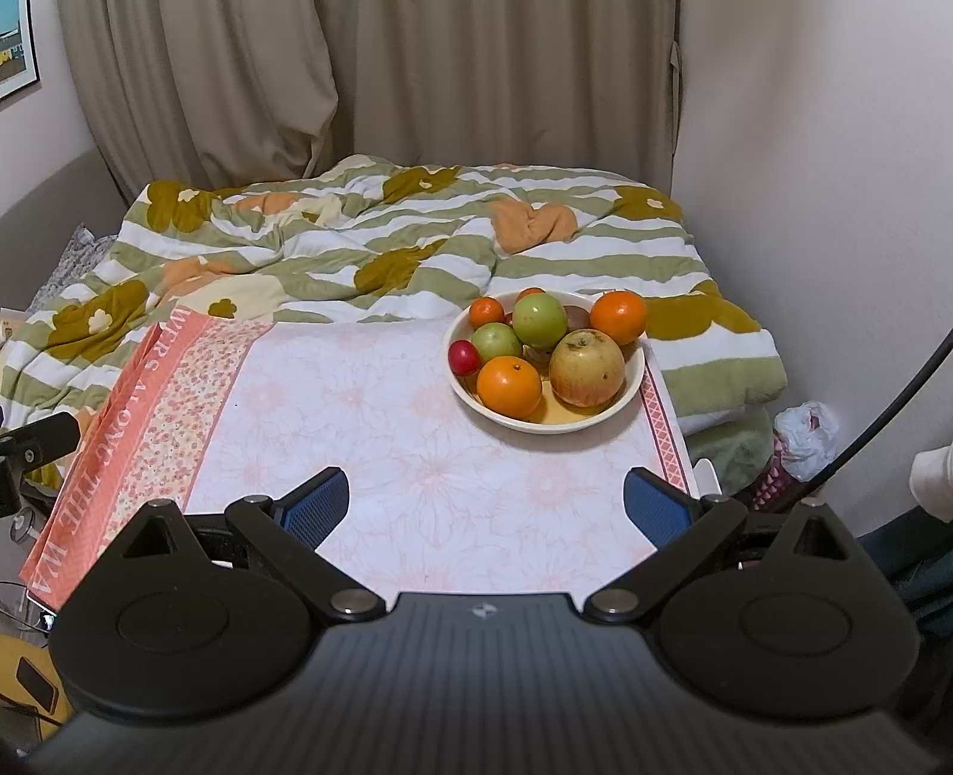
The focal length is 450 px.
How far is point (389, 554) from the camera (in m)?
0.327
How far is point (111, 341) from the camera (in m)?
0.815
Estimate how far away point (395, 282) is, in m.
0.868
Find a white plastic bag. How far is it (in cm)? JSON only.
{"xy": [805, 428], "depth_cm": 68.2}
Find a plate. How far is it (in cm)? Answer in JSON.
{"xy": [551, 421], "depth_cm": 40.8}
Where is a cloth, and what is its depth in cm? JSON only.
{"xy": [461, 501], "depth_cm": 36.0}
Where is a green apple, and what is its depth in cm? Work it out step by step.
Pixel: (541, 324)
Endpoints: (540, 293), (540, 349)
Size in the image = 349 − 293 = 56 px
True size ≈ 5.2 cm
Distance = focal length × true size / size in the image = 450 × 5.2 / 56 = 41.8 cm
